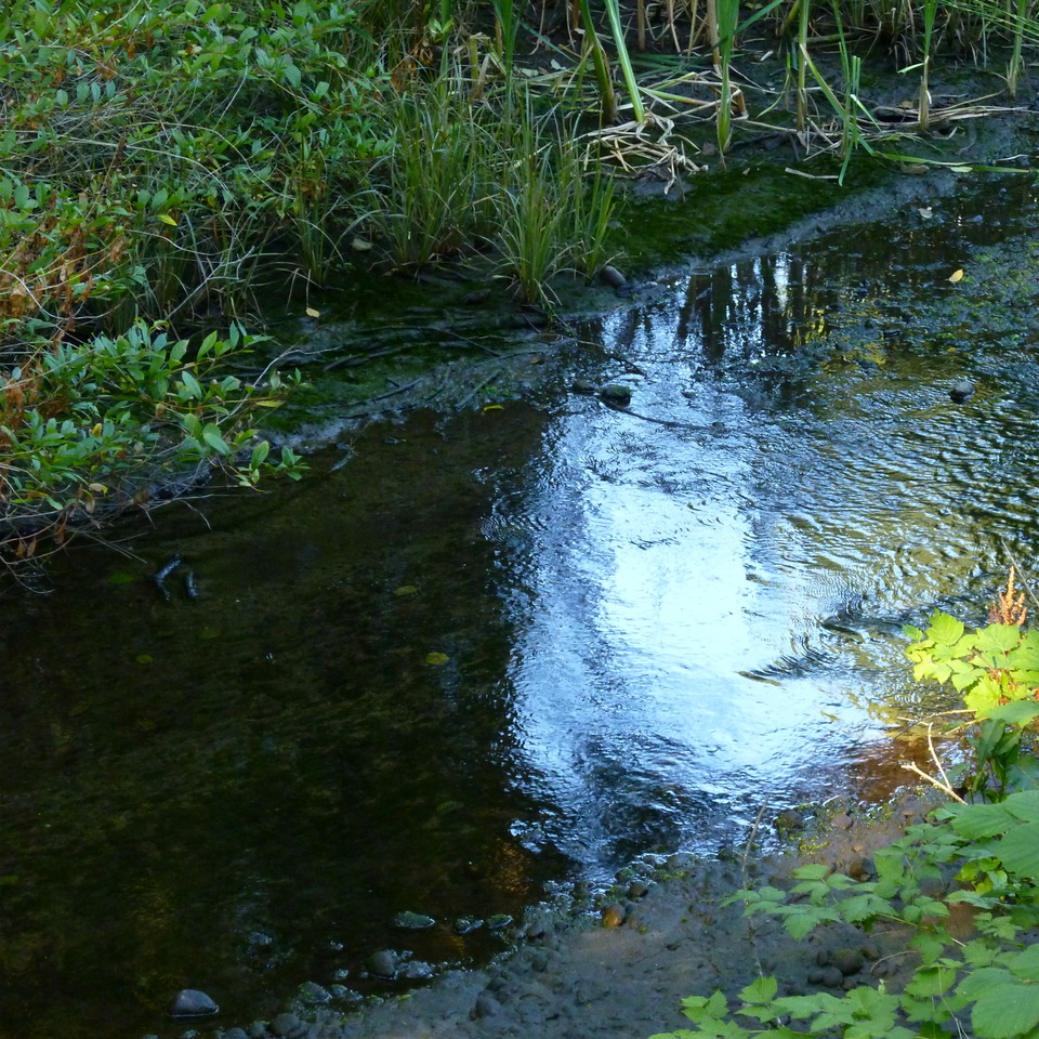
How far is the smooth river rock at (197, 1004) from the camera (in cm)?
538.0
